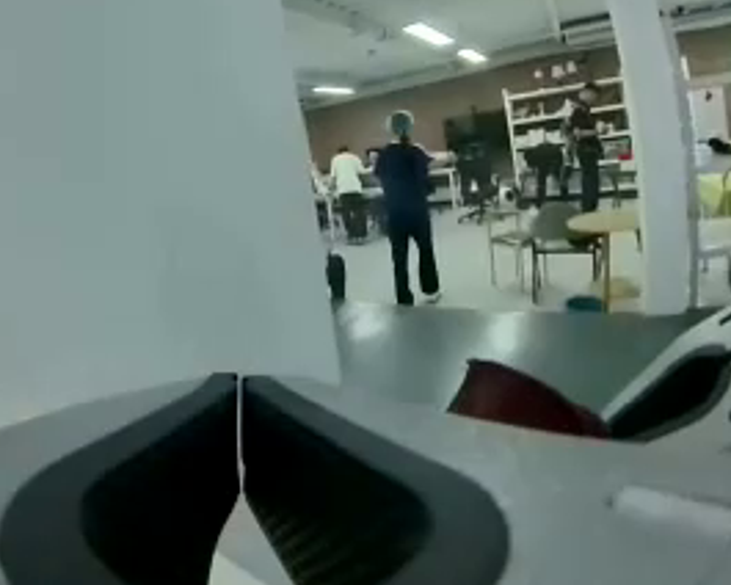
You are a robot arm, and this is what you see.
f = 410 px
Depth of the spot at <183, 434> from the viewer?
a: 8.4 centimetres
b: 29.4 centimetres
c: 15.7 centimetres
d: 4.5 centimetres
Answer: a
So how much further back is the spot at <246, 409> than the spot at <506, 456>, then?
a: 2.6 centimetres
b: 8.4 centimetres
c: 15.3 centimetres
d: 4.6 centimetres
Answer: a
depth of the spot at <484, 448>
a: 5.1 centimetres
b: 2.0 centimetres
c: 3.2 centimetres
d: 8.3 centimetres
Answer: d
